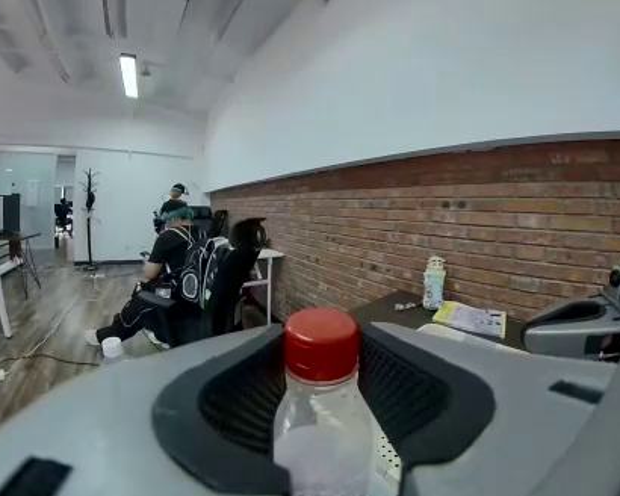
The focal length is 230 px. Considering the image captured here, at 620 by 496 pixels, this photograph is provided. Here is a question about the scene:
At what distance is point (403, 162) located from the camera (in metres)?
1.065

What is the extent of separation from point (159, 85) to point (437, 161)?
4502 mm

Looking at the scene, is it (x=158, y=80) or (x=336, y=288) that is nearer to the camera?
(x=336, y=288)

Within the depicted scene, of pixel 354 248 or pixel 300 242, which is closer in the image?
pixel 354 248

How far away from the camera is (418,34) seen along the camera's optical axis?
0.734m

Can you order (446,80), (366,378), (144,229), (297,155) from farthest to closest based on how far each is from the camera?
(144,229), (297,155), (446,80), (366,378)

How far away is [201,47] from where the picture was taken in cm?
213.2

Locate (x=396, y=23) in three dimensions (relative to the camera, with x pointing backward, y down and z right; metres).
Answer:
(-0.799, -1.150, 0.454)

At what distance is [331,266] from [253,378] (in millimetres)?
1503

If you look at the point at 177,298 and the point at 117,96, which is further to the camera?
the point at 117,96

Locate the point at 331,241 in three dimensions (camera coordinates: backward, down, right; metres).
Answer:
(-1.558, -0.045, 0.150)

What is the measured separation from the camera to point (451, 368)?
66 millimetres

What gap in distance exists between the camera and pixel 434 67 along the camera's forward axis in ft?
2.374

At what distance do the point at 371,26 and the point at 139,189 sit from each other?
4.537 m

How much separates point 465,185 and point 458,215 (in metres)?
0.135

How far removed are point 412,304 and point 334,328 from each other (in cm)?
98.2

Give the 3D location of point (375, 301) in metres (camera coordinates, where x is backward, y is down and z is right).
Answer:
(-1.014, 0.247, 0.294)

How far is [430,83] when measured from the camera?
760 mm

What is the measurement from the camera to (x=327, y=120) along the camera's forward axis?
1.298m

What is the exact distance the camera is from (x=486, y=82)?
1.915ft

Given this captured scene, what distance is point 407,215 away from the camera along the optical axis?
1.088 m

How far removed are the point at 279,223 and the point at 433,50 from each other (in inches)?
69.73

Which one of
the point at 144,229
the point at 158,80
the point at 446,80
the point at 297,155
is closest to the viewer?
the point at 446,80
